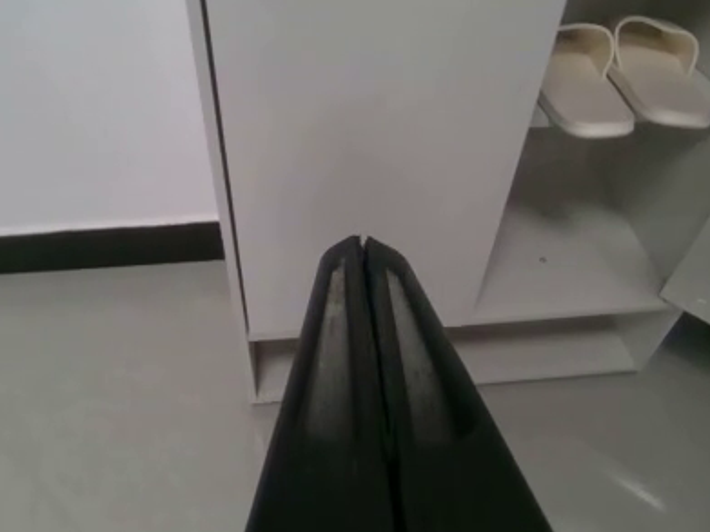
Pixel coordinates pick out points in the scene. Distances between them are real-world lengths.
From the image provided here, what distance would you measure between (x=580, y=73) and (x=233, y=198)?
0.41 meters

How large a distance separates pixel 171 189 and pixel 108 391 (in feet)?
0.99

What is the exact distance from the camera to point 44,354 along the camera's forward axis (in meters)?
0.81

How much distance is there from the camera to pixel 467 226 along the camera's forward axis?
0.61 meters

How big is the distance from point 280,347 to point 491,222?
346 millimetres

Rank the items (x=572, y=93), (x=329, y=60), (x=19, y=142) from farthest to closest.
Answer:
(x=19, y=142)
(x=572, y=93)
(x=329, y=60)

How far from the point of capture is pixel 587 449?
80.8 centimetres

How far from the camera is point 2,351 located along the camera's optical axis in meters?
0.80

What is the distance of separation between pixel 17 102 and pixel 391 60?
1.735 ft

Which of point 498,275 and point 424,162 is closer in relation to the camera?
point 424,162

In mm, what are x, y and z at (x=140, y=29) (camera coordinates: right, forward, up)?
(-259, 691, 283)

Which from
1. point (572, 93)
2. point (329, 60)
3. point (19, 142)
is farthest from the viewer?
point (19, 142)

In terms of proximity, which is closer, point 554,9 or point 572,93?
point 554,9

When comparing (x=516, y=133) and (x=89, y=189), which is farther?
(x=89, y=189)

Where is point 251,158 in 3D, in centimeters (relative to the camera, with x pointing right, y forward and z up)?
(-9.1, 50.1, 9.2)

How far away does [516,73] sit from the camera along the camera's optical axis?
494 mm

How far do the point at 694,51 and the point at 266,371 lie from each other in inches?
24.95

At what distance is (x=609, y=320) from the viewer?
0.91 metres

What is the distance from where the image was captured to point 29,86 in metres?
0.71

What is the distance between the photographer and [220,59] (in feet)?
1.43

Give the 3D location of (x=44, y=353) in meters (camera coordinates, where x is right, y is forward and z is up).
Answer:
(-0.449, 0.808, -0.125)

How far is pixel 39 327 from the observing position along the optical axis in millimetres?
831

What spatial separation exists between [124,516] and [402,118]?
56.3cm
